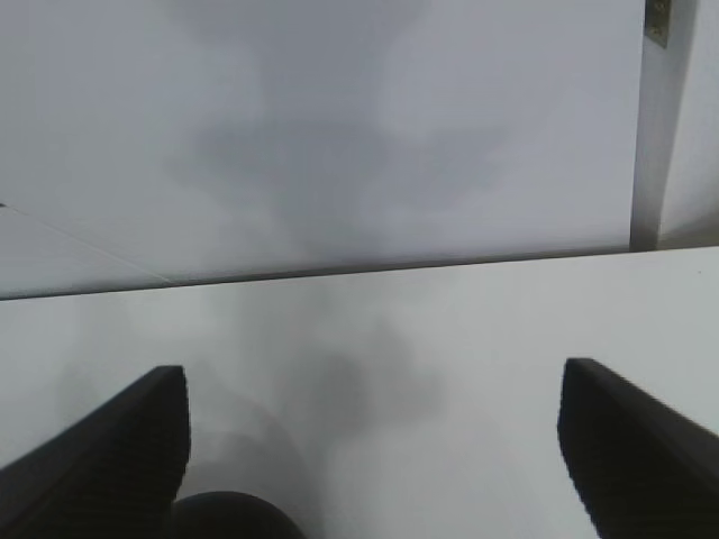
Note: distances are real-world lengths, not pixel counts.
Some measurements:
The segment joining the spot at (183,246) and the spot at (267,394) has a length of 16.5 cm.
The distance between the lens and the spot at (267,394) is 47.7 cm.
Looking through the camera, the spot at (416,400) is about 44.9 cm away.
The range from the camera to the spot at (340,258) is 56.2 cm.
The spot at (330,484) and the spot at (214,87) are 29.7 cm apart.
